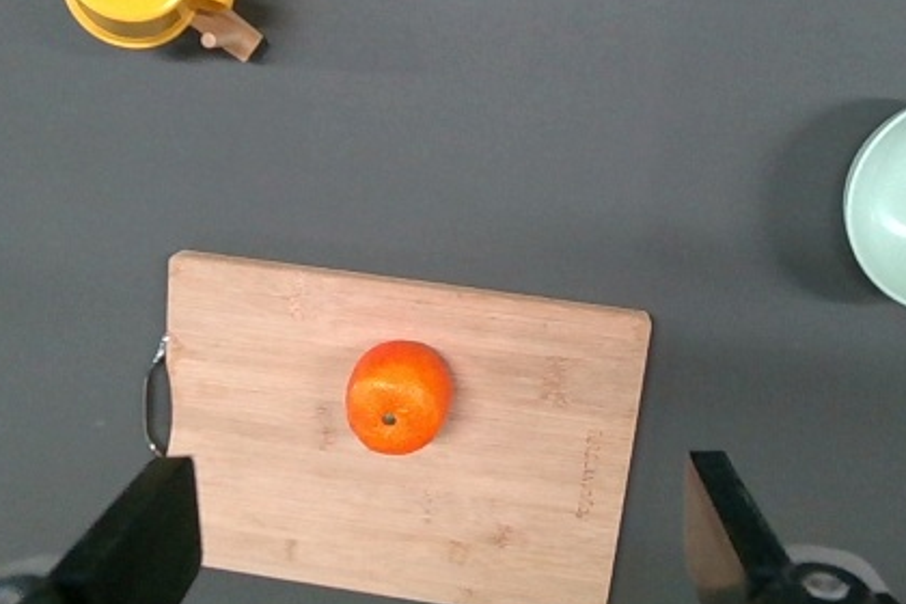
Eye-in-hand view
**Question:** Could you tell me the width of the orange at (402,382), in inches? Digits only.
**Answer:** 2.6

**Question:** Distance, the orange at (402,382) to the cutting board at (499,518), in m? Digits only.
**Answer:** 0.142

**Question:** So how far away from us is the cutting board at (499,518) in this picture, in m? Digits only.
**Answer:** 0.586

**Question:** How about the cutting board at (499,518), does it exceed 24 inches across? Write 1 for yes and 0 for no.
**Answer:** 0

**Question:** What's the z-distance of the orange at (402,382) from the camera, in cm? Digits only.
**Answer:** 52.1

